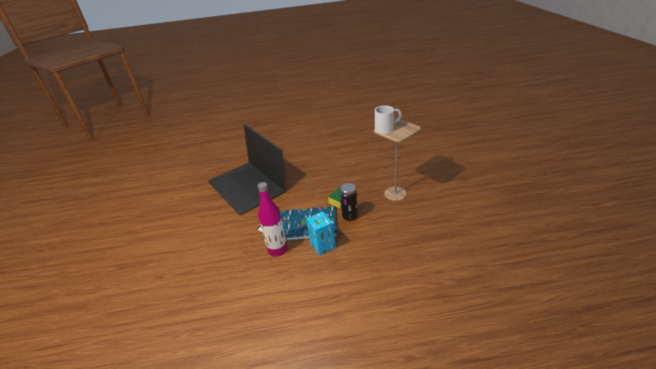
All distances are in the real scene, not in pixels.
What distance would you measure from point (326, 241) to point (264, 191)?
0.30 meters

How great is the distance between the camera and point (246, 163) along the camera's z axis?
1878 millimetres

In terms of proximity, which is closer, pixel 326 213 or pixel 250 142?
pixel 326 213

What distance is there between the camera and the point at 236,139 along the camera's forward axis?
2.12 m

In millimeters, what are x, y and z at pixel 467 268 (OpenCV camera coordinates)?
(468, 282, 1238)

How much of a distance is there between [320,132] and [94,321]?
136.9 centimetres

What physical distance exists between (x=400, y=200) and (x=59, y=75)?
195.6cm

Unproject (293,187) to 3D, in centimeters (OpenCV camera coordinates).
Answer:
(-16.0, 1.5, 169.5)

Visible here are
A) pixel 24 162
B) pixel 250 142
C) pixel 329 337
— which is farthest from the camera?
pixel 24 162

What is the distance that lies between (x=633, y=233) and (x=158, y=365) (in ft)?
5.31

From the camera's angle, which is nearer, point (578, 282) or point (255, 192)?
point (578, 282)

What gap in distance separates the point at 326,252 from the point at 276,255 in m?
0.19

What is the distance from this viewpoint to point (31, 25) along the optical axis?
2170 millimetres

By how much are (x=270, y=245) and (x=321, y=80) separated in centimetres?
174.9

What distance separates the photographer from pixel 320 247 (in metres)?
1.32

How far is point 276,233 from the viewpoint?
1293mm

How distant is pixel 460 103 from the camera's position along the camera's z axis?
224.5cm

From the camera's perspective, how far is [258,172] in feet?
5.91

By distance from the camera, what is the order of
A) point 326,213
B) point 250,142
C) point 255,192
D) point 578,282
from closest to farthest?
point 578,282
point 326,213
point 255,192
point 250,142

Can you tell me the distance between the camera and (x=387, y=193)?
5.205 feet

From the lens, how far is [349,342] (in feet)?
3.48

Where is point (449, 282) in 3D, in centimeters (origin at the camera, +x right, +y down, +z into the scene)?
(39.4, 31.8, 120.0)
